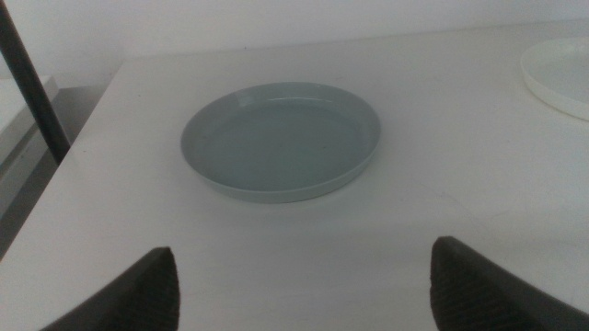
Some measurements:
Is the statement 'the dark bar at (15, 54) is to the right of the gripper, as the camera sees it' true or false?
false
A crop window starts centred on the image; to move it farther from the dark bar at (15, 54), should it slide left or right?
right
